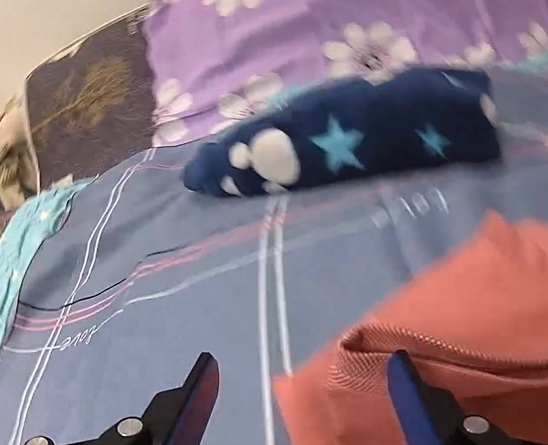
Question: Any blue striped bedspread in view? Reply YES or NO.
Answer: YES.

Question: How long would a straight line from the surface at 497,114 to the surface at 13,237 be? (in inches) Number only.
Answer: 34.0

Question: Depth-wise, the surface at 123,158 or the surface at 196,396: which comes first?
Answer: surface at 196,396

